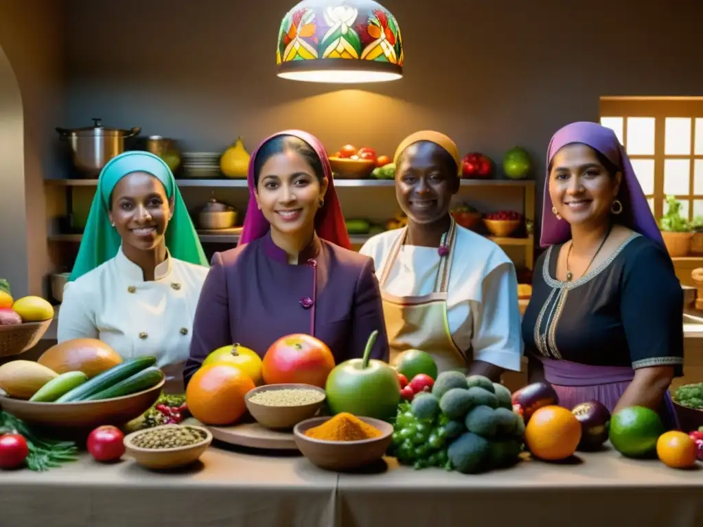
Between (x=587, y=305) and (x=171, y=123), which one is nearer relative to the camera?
(x=587, y=305)

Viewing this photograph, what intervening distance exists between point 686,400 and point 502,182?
350 cm

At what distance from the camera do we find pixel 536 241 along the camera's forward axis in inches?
234

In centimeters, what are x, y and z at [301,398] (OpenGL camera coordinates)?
(-11, -29, -182)

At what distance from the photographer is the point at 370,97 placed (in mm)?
5980

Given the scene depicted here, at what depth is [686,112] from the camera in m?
6.74

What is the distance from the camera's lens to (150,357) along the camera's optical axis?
73.2 inches

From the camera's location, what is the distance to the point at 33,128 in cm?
542

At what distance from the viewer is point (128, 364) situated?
1.83m

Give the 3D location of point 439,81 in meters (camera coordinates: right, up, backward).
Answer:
(0.61, 1.27, -5.92)

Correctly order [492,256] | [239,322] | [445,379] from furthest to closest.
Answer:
[492,256] → [239,322] → [445,379]

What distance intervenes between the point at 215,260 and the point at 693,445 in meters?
1.29

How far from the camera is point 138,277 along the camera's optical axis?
2607 mm

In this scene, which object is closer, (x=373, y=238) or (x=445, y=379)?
(x=445, y=379)

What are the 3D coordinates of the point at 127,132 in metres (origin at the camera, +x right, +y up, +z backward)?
(-1.46, 0.85, -5.53)

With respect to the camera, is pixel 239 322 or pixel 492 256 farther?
pixel 492 256

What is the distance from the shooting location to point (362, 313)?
229 cm

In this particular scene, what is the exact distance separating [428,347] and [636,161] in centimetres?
472

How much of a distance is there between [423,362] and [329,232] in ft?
1.70

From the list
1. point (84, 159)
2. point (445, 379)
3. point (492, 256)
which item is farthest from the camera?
point (84, 159)

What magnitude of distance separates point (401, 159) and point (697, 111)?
4818 millimetres

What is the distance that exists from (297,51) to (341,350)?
883 mm

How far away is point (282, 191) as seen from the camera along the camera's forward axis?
7.30 feet
